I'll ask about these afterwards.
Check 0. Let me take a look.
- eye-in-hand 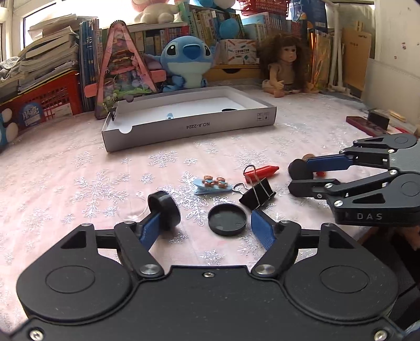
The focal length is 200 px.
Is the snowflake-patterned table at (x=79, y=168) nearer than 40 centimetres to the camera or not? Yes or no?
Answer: Yes
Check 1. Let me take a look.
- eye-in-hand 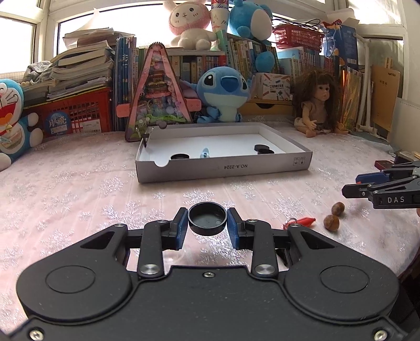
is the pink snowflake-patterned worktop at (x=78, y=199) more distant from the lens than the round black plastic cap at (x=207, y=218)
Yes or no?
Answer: Yes
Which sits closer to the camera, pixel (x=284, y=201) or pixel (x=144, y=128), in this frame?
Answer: Pixel (x=284, y=201)
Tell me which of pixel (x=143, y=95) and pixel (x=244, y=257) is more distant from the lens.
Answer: Pixel (x=143, y=95)
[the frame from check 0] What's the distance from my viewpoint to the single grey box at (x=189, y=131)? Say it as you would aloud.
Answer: Thirty centimetres
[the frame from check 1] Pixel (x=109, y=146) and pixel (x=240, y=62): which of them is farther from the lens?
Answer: Pixel (x=240, y=62)
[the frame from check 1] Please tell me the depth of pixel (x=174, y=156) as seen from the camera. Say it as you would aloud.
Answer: Thirty-five centimetres
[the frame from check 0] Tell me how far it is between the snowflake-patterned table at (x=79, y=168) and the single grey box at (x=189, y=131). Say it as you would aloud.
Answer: Eighteen centimetres
